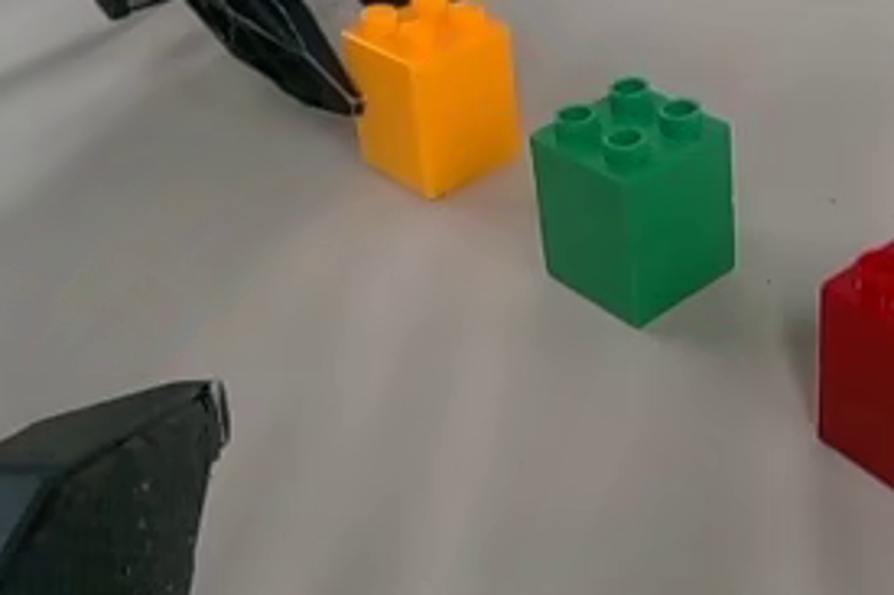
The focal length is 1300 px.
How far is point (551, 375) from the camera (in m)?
0.27
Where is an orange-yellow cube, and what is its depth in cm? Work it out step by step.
Position in the image: (427, 60)
Opposite edges: (365, 103), (516, 78)
Span in the image = sqrt((516 - 365)^2 + (103 - 78)^2) = 153 px
Actual span ≈ 3.9 cm
Depth = focal length * actual span / span in the image = 1300 * 3.9 / 153 = 33.1 cm
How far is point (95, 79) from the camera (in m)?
0.40
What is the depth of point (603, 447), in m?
0.26
